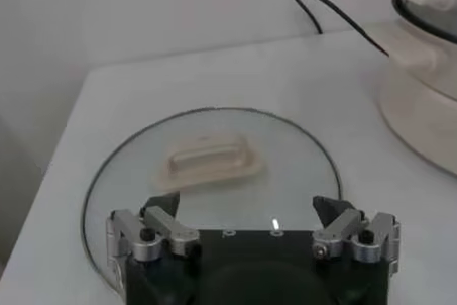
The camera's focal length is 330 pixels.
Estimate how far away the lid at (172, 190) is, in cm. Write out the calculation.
Actual size: about 28.0 cm
Edges: (82, 215), (324, 151)
Size in the image = sqrt((324 - 82)^2 + (215 - 151)^2) = 250 px
Distance from the camera = focal length * actual size / size in the image = 330 * 28.0 / 250 = 37.0 cm
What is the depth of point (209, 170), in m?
0.34
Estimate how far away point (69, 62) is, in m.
0.61
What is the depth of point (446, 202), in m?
0.33
